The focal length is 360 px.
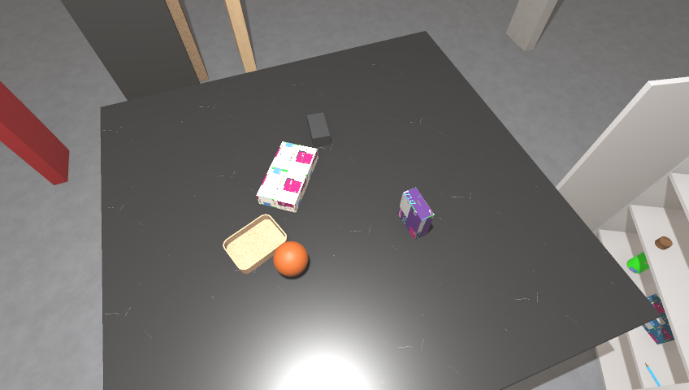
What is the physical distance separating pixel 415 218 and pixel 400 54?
0.642 meters

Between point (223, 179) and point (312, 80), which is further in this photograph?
point (312, 80)

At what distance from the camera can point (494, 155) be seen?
936 millimetres

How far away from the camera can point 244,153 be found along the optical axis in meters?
0.941

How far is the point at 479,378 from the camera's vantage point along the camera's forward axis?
2.158 ft

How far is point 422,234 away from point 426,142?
28.1 cm

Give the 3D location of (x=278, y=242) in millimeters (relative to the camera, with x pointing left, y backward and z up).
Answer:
(146, -801, -105)

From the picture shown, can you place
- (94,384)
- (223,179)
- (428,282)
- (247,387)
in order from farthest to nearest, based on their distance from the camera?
(94,384), (223,179), (428,282), (247,387)

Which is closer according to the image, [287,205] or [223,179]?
[287,205]

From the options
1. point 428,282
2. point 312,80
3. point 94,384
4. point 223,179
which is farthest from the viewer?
point 94,384

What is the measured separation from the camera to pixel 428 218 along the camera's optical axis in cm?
73.7

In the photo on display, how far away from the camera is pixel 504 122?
1.913m

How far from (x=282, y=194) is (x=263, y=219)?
2.84 inches

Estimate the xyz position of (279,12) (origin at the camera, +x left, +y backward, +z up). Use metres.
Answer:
(0.445, -2.468, 1.242)

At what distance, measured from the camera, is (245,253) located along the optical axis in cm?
78.7

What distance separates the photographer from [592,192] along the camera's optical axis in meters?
1.101

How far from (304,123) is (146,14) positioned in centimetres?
121.6

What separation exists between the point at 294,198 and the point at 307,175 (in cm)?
7.5

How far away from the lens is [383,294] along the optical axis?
0.741 metres

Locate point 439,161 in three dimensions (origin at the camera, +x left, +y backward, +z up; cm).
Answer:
(-24.4, -92.7, 8.6)

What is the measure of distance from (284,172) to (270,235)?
0.503 feet

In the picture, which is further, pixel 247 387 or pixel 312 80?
pixel 312 80

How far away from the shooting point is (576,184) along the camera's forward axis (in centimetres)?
104.2
